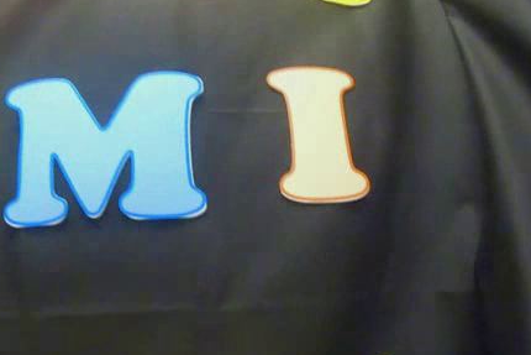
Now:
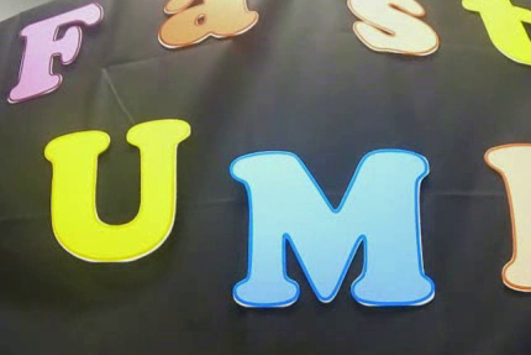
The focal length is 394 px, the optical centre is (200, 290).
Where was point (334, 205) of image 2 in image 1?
[102, 124]
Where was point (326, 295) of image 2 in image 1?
[94, 210]
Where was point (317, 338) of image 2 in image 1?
[90, 256]
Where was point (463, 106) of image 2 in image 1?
[251, 35]
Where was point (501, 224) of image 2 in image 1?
[281, 139]
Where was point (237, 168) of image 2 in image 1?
[13, 96]
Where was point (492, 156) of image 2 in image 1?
[274, 77]
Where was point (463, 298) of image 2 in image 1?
[240, 211]
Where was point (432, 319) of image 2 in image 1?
[208, 232]
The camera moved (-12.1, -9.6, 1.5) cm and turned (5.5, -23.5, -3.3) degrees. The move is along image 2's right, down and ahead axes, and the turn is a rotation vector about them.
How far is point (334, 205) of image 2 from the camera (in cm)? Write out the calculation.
Same point in image 1: (102, 124)
Lens distortion: too large to triangulate
Depth by eye ≈ 63.3 cm
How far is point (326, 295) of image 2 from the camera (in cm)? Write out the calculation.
Same point in image 1: (94, 210)
Lens distortion: too large to triangulate
Depth by eye ≈ 63.6 cm
